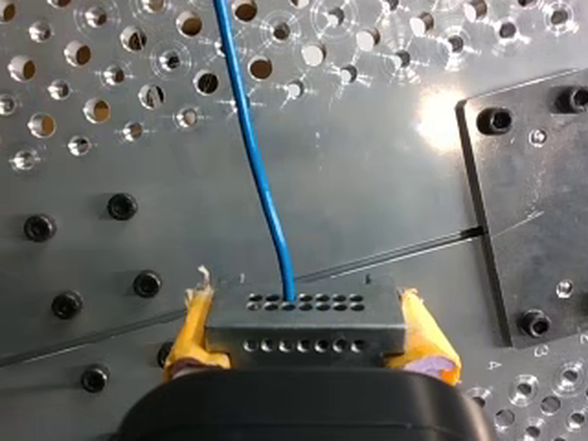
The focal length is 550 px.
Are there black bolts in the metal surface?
Yes, there are several.

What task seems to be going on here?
The gripper seems to be handling a grey connector with a wire in it, perhaps for a wiring job.

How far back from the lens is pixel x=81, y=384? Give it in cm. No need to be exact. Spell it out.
twenty-one centimetres

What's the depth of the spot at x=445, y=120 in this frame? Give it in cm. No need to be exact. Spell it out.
twenty-one centimetres

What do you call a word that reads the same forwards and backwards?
A palindrome.

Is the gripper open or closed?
It is closed on a grey block with holes in it, with one finger on each side.

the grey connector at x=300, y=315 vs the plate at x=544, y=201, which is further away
the plate

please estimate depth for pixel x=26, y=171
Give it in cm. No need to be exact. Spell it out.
twenty centimetres

